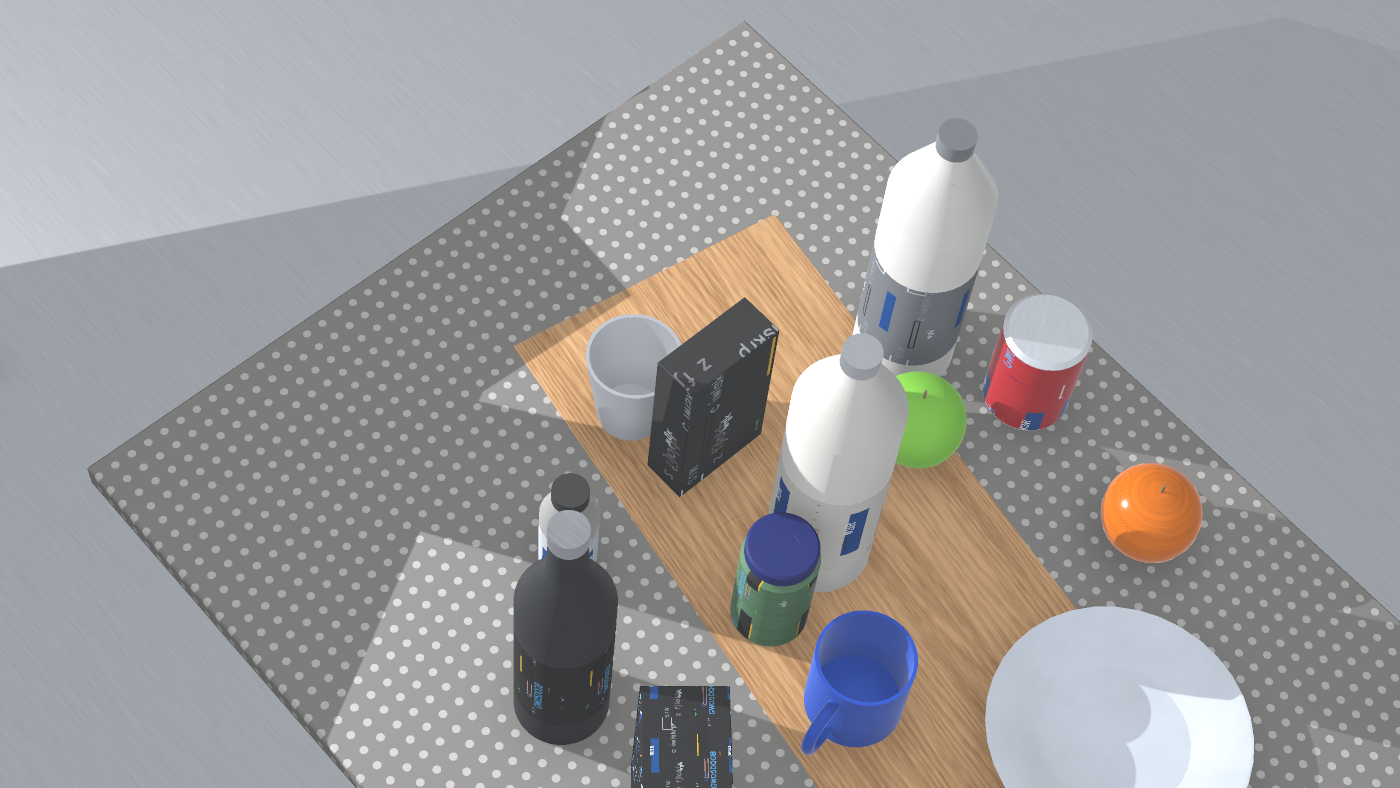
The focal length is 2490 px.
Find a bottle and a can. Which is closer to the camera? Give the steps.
Bottle: pixel (564, 637), depth ≈ 178.1 cm
Can: pixel (1037, 361), depth ≈ 202.3 cm
Comparison: 178.1 < 202.3
Closer to the camera: bottle
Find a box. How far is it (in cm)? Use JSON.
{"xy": [711, 396], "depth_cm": 194.6}
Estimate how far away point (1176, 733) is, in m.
1.98
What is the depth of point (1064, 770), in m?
1.96
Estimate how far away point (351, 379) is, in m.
2.10
